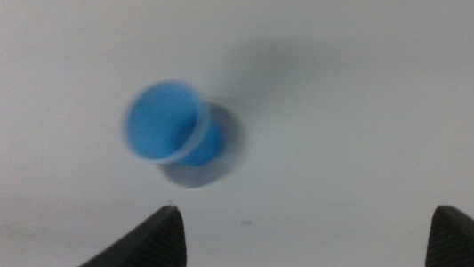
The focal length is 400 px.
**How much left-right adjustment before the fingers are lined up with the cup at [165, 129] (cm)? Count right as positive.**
-11.4

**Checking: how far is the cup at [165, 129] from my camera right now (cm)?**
36.6

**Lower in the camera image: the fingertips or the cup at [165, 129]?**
the fingertips

